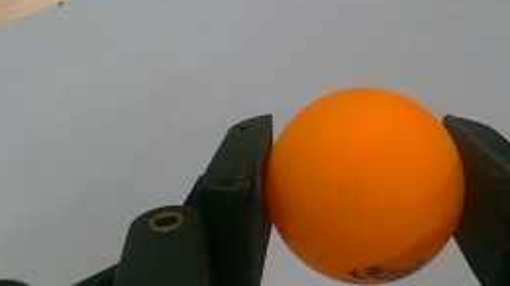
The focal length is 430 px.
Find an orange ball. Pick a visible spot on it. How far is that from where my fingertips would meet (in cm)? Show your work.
Where the fingertips would meet: at (351, 152), depth ≈ 11.2 cm
Orange ball: at (363, 187), depth ≈ 8.0 cm
Forward = object depth - fingertip depth = 8.0 - 11.2 = -3.2 cm
Right of the fingertips ≈ -0.1 cm
Down from the fingertips ≈ 0.6 cm
Total distance = √(forward² + right² + down²) = √((-3.2)² + (-0.1)² + 0.6²) = 3.3 cm
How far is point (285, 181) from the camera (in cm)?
8.6
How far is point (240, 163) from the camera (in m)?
0.084
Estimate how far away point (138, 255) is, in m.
0.064
